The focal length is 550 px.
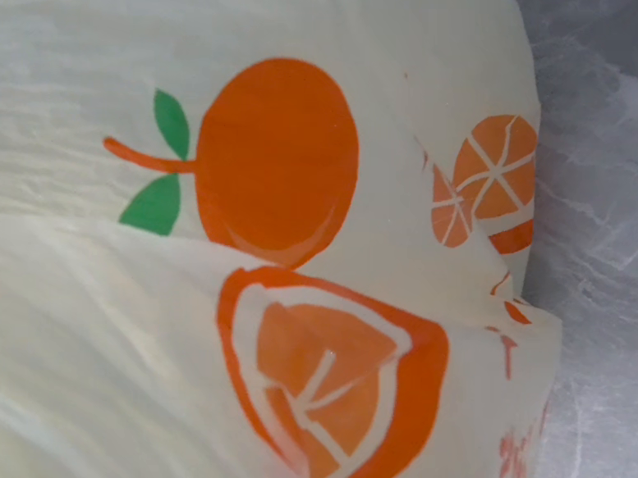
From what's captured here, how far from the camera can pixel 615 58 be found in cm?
25.6

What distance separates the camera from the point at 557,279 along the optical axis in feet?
0.87

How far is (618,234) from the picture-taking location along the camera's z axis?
0.823 feet

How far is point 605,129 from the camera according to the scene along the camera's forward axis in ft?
0.84

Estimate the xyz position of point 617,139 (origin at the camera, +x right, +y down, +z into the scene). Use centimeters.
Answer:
(12.6, -3.8, 25.4)

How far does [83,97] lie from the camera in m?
0.09

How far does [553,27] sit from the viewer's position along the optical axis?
0.893 feet

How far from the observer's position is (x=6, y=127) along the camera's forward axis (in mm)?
82

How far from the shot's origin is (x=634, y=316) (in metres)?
0.24

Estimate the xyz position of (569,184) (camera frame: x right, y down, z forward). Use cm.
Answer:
(11.1, -2.1, 26.4)

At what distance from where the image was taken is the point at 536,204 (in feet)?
0.89
